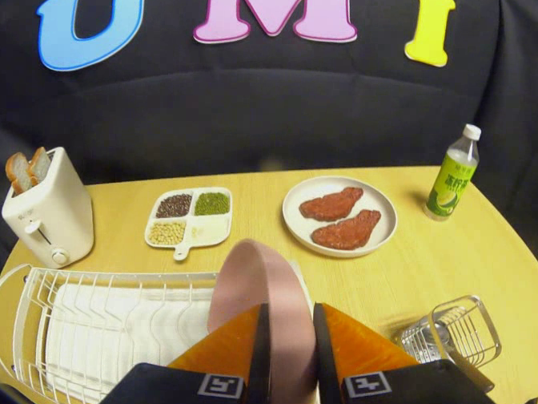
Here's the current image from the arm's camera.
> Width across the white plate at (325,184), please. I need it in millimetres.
Approximately 194 mm
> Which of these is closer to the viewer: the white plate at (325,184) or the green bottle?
The green bottle
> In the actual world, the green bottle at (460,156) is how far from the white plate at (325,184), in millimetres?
Approximately 258 mm
